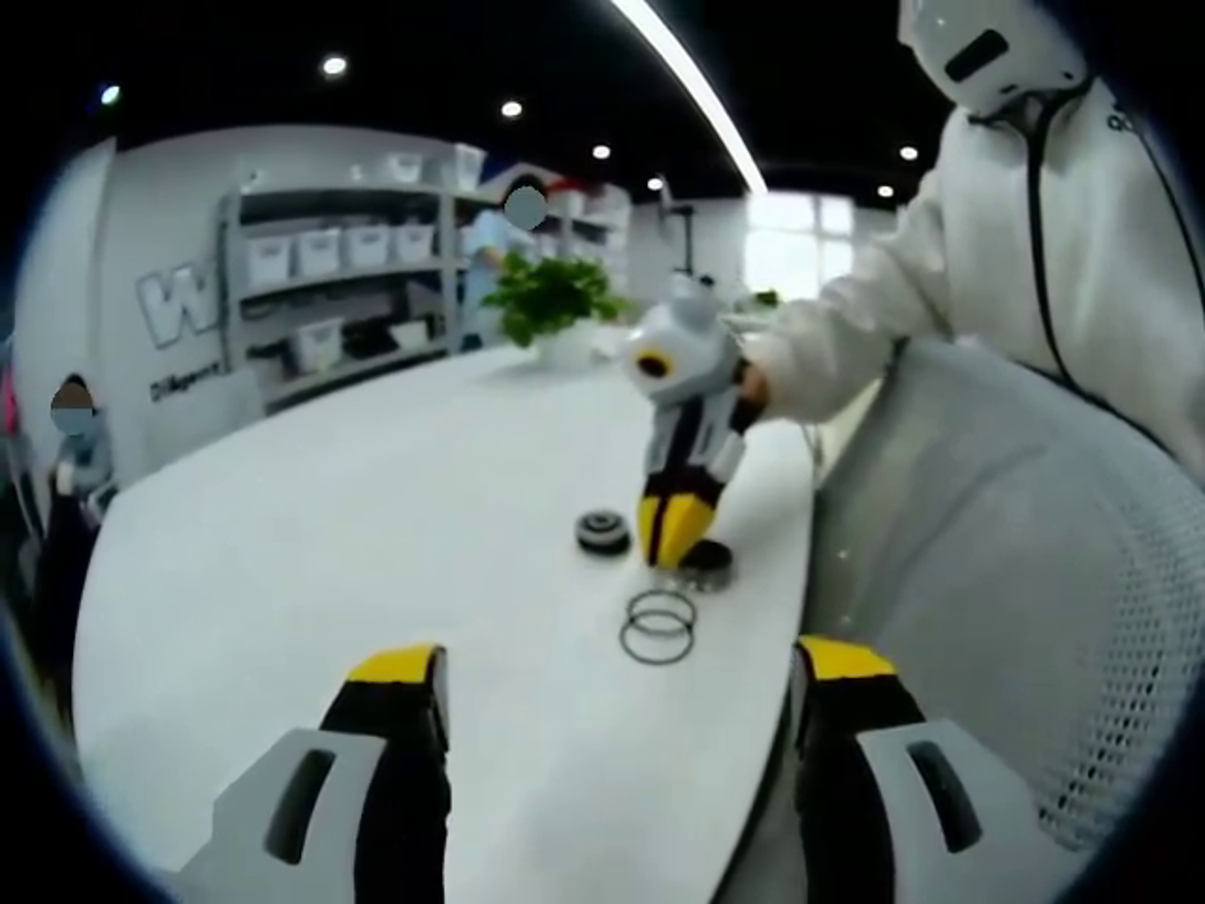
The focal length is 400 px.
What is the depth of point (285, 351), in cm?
181.1
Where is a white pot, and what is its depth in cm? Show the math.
Location: (567, 349)
Endpoints: (535, 345), (592, 345)
Apparent size = 592 - 535 = 57 px
Physical size ≈ 14.1 cm
Distance from the camera = focal length · physical size / apparent size = 400 · 14.1 / 57 = 98.9 cm
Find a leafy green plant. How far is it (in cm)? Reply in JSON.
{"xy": [554, 292], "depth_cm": 86.8}
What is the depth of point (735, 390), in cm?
26.6
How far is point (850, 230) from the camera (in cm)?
358.5
